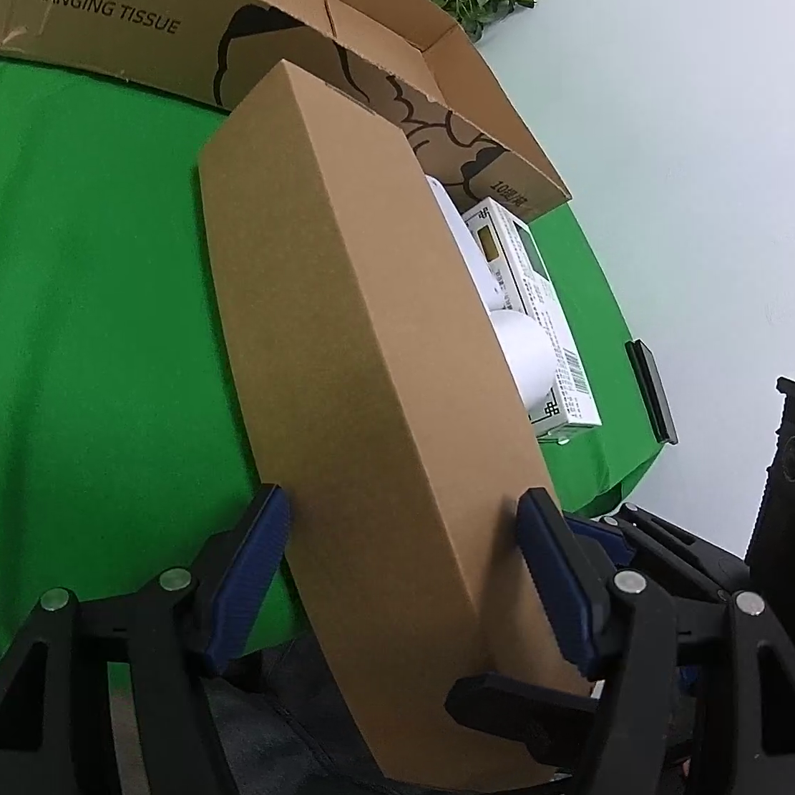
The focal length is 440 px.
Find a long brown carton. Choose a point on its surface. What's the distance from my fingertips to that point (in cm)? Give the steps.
Where the fingertips would meet: pixel (403, 488), depth ≈ 13.1 cm
Long brown carton: pixel (381, 405), depth ≈ 10.8 cm
Forward = object depth − fingertip depth = 10.8 − 13.1 = -2.3 cm
Right of the fingertips ≈ -0.5 cm
Down from the fingertips ≈ -2.7 cm
Total distance = √(forward² + right² + down²) = √((-2.3)² + (-0.5)² + (-2.7)²) = 3.6 cm
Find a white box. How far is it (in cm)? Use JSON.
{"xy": [508, 247], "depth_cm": 30.3}
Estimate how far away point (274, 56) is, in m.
0.166
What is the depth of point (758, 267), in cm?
54.5
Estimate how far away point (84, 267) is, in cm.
11.3
